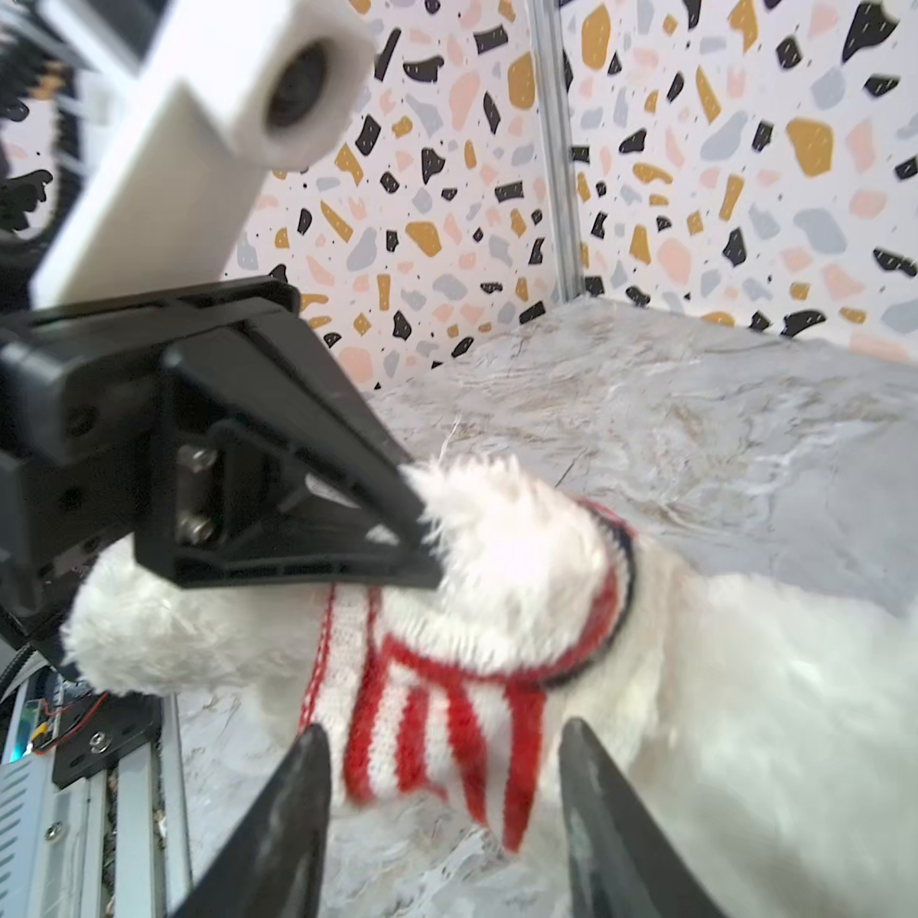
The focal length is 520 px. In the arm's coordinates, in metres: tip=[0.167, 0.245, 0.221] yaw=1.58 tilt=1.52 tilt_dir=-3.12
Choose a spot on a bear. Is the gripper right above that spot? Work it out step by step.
Bear: at (518, 548)
Spot straight below the gripper: below the picture
Error right in the picture ≈ 0.020 m
Error up in the picture ≈ 0.028 m
Picture right, in the arm's axes = (cos(yaw), sin(yaw)) = (cos(1.58), sin(1.58)) = (-0.009, 1.000)
Picture up, in the arm's axes = (-sin(yaw), cos(yaw)) = (-1.000, -0.009)
Move = error right · picture right + error up · picture up = 0.020 · (-0.009, 1.000) + 0.028 · (-1.000, -0.009) = (-0.028, 0.020) m
Goal = tip + move = (0.167, 0.245) + (-0.028, 0.020) = (0.139, 0.265) m
Distance to move = √((-0.028)² + 0.020²) = 0.034 m
Lined up (within 0.02 m)? 0.034 ≥ 0.02, so no
